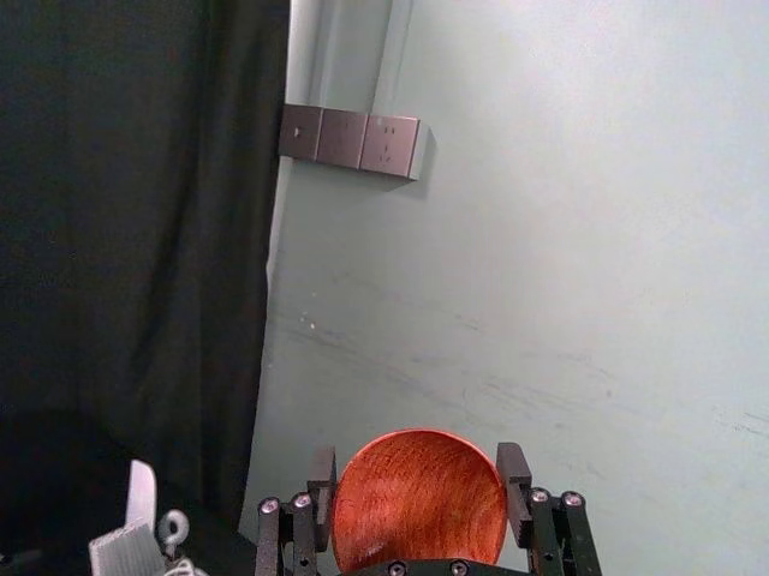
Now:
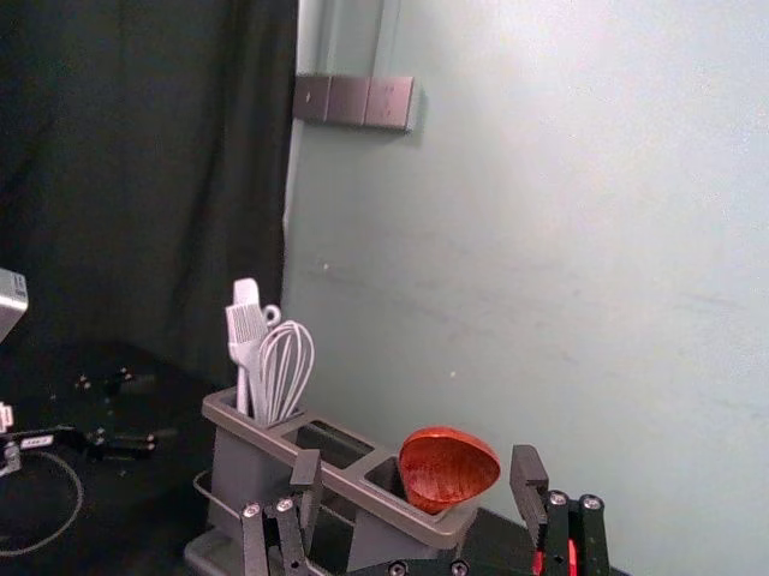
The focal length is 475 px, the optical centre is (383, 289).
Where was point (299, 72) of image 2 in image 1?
[288, 102]
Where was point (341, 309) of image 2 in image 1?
[329, 376]
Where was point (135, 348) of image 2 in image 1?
[83, 424]
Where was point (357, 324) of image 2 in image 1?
[346, 396]
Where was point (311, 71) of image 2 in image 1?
[302, 101]
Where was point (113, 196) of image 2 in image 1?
[58, 251]
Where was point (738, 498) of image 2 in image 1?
out of view
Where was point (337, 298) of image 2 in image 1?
[324, 364]
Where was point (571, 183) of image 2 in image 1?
[607, 259]
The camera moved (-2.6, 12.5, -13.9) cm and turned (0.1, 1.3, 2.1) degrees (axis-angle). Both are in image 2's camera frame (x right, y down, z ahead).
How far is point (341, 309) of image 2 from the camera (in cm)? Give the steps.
Match in image 1: (329, 376)
Lens distortion: small
With the camera's turn undone = (329, 376) rotated by (-0.1, -1.3, -2.1) degrees = (321, 379)
Shift in y = 379 − 309 = 70 px
Pixels from centre = 379 − 289 = 90 px
Depth = (focal length × move down − pixels from centre × move ahead) / shift = (475 × 12.5 − 90 × (-13.9)) / 70 = (5937.5 − (-1251)) / 70 = 7188.5 / 70 = 102.7 cm
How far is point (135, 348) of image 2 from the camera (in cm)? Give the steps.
Match in image 1: (83, 424)
Lens distortion: small
With the camera's turn undone = (83, 424) rotated by (-0.1, -1.3, -2.1) degrees = (73, 438)
Shift in y = 438 − 348 = 90 px
Pixels from centre = 438 − 289 = 149 px
Depth = (focal length × move down − pixels from centre × move ahead) / shift = (475 × 12.5 − 149 × (-13.9)) / 90 = (5937.5 − (-2071.1)) / 90 = 8008.6 / 90 = 89.0 cm
